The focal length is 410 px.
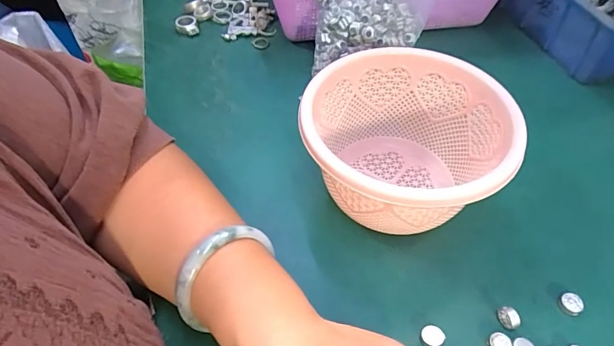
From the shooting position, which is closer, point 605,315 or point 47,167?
point 47,167

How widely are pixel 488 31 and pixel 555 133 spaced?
197 millimetres

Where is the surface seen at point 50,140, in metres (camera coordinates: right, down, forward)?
(-0.145, -0.018, 0.229)

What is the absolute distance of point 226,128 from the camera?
1.307 ft

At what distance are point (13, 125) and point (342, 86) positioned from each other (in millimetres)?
222

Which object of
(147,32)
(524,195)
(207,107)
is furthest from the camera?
(147,32)

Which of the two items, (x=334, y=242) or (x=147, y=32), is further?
(x=147, y=32)

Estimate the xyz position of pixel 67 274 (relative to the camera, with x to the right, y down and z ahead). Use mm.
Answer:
(-108, 46, 184)

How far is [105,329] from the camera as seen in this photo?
0.191 metres

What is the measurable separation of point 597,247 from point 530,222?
0.049m

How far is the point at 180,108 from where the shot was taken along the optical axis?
1.365ft

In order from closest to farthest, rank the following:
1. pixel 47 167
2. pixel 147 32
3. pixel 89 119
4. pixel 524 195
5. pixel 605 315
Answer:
pixel 47 167, pixel 89 119, pixel 605 315, pixel 524 195, pixel 147 32

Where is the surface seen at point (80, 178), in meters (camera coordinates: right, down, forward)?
(-0.135, 0.003, 0.242)

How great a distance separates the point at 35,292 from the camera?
165 mm

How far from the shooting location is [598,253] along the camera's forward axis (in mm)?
315

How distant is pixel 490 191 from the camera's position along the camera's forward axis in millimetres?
246

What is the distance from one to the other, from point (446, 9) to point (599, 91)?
179 mm

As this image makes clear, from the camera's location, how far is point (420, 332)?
272 mm

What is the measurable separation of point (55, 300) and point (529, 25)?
1.764 feet

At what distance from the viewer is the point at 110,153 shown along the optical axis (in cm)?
24.6

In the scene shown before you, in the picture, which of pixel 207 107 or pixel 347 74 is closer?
pixel 347 74

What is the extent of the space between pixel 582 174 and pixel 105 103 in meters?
0.376

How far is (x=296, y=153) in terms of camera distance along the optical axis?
1.228ft
